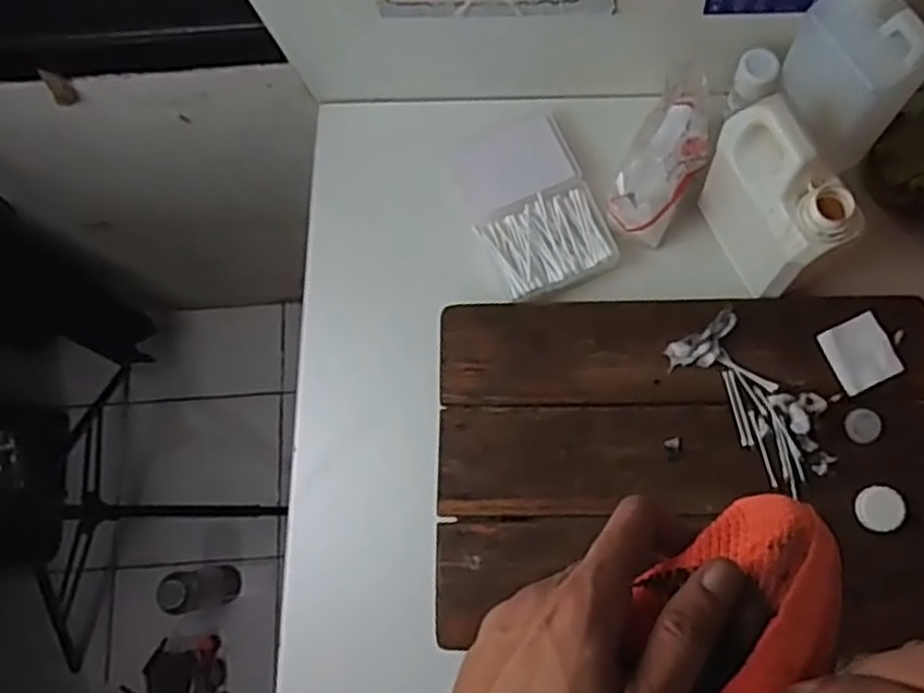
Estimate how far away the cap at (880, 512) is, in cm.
60.5
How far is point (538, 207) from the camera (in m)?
0.696
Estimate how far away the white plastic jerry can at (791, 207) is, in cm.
61.8
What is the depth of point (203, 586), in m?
1.260
